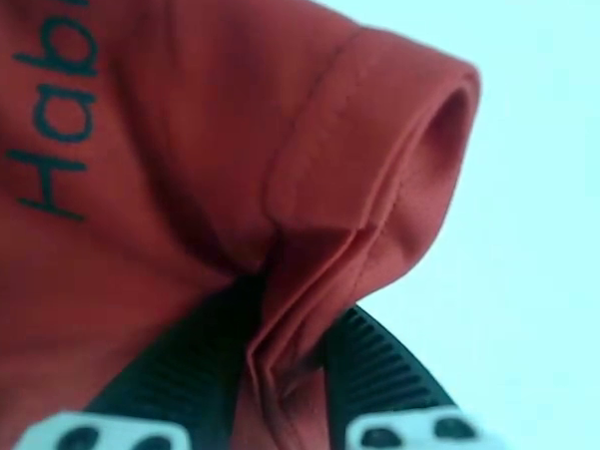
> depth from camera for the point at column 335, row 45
approximately 100 mm
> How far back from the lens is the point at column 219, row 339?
approximately 103 mm
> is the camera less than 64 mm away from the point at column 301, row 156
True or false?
false
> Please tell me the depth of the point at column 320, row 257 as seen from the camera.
approximately 104 mm
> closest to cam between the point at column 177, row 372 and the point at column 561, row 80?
the point at column 177, row 372
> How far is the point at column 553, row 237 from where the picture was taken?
approximately 150 mm
